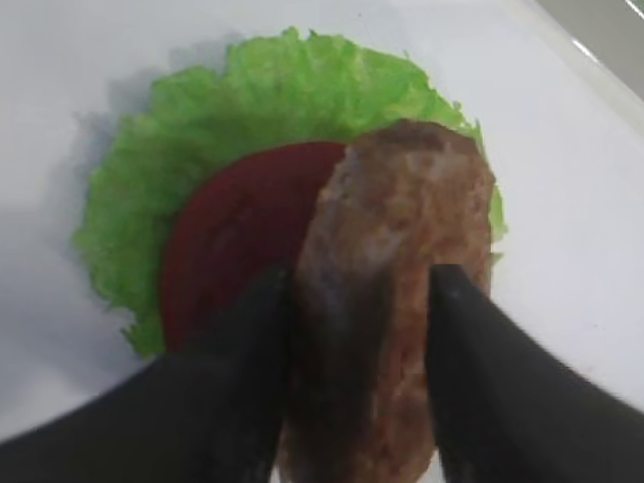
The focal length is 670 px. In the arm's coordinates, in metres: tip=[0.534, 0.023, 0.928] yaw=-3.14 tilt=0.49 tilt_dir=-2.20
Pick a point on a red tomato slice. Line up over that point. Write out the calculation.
Red tomato slice: at (244, 222)
Going straight down, the gripper lands at: (362, 314)
Offset right in the image: about -0.014 m
Offset up in the image: about 0.014 m
Image right, in the arm's axes = (cos(yaw), sin(yaw)) = (cos(-3.14), sin(-3.14)) = (-1.000, -0.002)
Image up, in the arm's axes = (-sin(yaw), cos(yaw)) = (0.002, -1.000)
Move = offset right * image right + offset up * image up = -0.014 * (-1.000, -0.002) + 0.014 * (0.002, -1.000) = (0.014, -0.014) m
New position = tip + move = (0.534, 0.023) + (0.014, -0.014) = (0.548, 0.009) m
Distance to move = sqrt(0.014^2 + (-0.014)^2) = 0.01980 m
Lined up to begin with (within 0.02 m)? 0.01980 < 0.02, so yes
